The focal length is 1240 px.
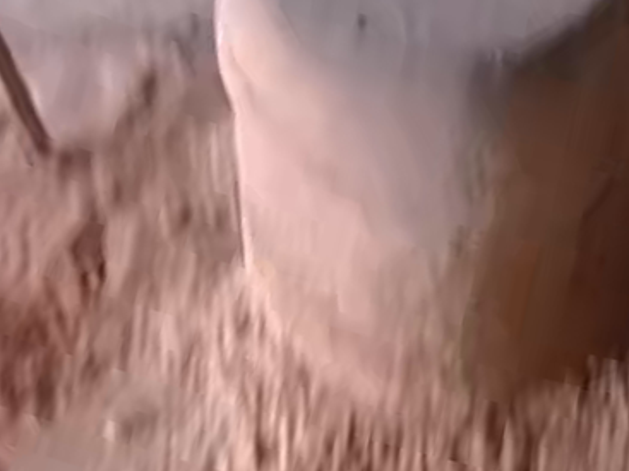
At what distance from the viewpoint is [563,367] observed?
1.342m

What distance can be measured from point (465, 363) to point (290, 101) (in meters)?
0.358

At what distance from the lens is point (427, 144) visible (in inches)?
35.88

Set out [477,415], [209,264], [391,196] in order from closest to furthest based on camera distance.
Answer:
[391,196]
[477,415]
[209,264]

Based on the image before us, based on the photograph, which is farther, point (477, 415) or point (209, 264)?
point (209, 264)

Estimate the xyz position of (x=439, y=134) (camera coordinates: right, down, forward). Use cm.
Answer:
(9.2, -7.4, 90.3)

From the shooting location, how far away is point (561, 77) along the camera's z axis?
85.0 cm

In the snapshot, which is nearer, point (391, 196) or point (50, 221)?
point (391, 196)

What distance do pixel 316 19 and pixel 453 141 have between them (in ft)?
0.458

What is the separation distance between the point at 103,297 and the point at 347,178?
63.4 cm

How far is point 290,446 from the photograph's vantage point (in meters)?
1.369

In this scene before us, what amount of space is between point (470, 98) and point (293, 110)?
14.6 cm

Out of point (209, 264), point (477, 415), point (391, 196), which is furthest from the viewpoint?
point (209, 264)

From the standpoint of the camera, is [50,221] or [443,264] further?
[50,221]

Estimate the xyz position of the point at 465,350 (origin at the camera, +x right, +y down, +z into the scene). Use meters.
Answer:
(0.140, 0.106, 1.150)

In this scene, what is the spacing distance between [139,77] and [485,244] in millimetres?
839

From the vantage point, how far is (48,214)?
1.622m

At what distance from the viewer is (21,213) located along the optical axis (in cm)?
161.7

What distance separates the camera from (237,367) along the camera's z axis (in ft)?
4.674

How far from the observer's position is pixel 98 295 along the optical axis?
60.93 inches

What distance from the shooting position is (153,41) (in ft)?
5.799

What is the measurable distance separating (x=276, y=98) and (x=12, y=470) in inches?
27.23

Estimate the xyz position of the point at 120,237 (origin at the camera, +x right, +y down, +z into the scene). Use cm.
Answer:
(-23.8, 0.1, 156.1)
